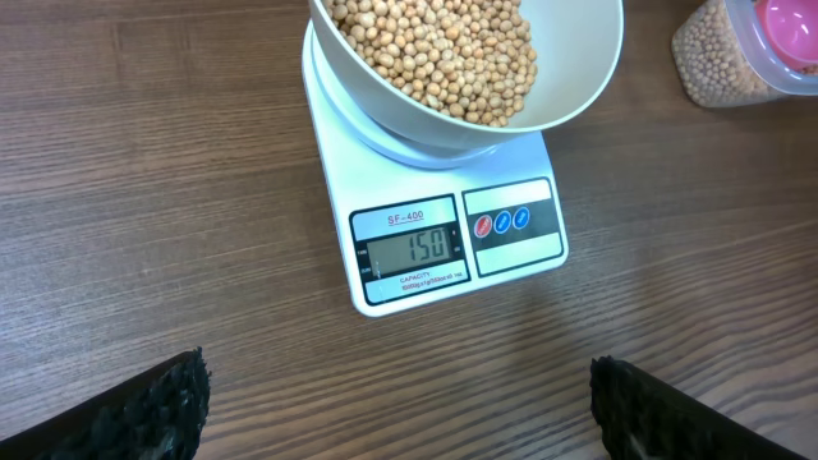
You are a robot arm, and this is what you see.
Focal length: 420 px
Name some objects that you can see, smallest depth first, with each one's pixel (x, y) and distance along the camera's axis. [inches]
- white bowl: [578, 44]; 9.2 in
- white digital kitchen scale: [417, 225]; 9.8 in
- clear plastic container: [724, 56]; 12.9 in

